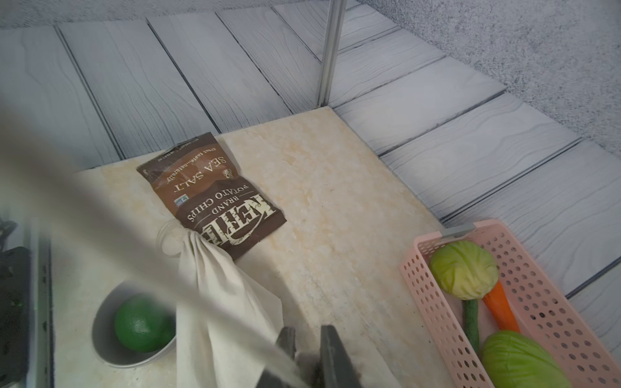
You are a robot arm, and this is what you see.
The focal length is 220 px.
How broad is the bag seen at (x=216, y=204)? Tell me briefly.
Approximately 14.3 cm.
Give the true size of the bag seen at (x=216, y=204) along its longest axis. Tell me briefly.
Estimated 26.3 cm.
